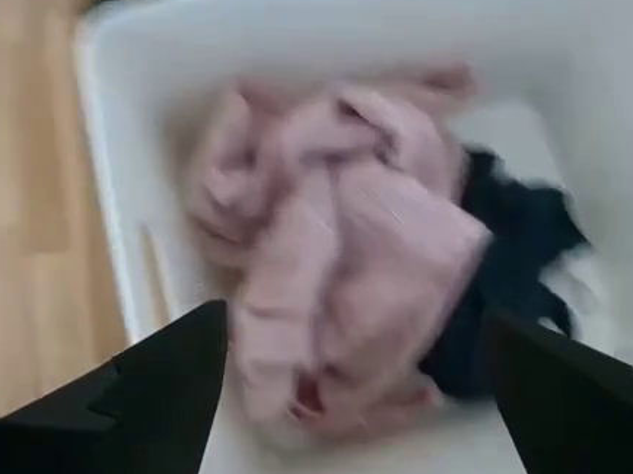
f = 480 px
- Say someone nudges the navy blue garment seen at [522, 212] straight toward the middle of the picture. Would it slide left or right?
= left
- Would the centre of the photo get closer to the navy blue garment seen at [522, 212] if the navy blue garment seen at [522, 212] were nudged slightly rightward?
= no
